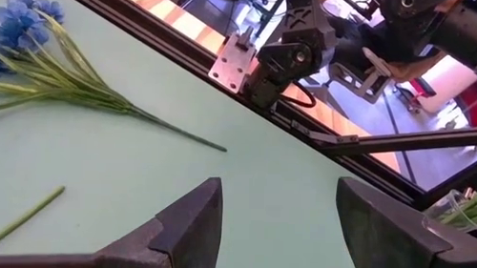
- gripper translation to the green stem at x=31, y=213: left 17.7cm, then down 7.6cm, then forward 10.2cm
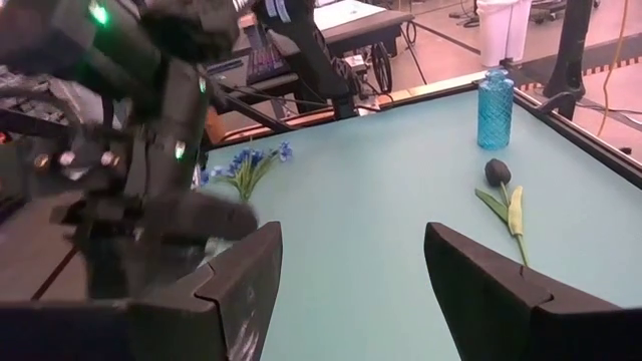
- gripper translation to the green stem at x=520, y=237: right 24.5cm, then down 16.2cm, then forward 27.7cm
